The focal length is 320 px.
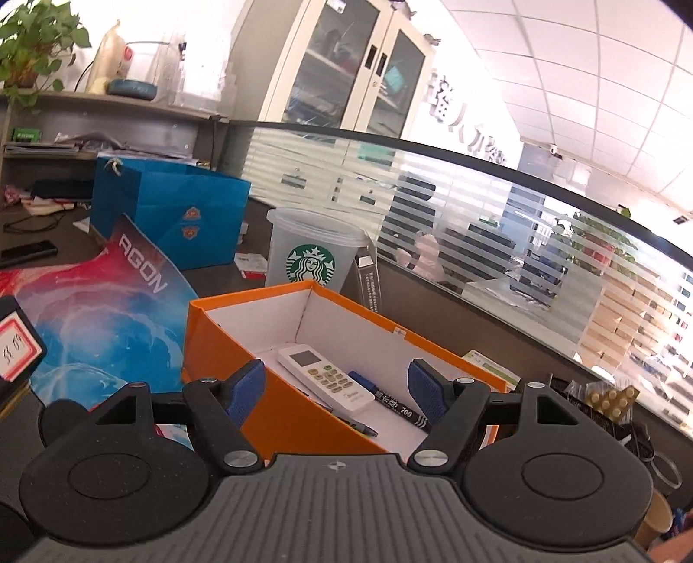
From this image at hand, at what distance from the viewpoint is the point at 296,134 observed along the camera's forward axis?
727mm

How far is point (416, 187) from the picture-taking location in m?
0.52

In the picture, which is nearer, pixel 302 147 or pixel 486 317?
pixel 486 317

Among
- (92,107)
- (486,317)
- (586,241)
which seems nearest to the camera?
(586,241)

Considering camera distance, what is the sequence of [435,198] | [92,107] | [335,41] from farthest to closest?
[335,41]
[92,107]
[435,198]

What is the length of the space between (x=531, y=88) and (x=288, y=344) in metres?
3.40

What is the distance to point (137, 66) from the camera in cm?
78.9

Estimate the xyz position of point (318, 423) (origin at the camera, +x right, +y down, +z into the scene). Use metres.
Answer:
(-0.010, 0.090, 0.207)

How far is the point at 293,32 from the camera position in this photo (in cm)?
78.0

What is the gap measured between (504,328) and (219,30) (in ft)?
4.25

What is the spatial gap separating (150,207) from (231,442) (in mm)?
532

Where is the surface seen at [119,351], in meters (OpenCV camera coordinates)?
(-0.257, 0.073, 0.322)

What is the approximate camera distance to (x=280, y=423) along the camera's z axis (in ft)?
0.75

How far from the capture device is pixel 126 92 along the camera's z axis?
0.67 metres

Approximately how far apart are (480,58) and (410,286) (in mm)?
3004

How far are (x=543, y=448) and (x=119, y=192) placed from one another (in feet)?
2.10

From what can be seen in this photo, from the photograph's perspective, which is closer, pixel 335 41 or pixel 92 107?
pixel 92 107

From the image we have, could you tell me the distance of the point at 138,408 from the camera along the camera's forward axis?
6.6cm

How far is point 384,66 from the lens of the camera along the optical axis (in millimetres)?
1095

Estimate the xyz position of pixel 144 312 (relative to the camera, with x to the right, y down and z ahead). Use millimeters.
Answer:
(-276, 33, 413)

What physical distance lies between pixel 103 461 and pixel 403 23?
1.57 m

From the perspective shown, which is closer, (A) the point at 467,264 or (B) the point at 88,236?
(A) the point at 467,264

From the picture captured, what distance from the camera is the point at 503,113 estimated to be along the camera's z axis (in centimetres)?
289.2
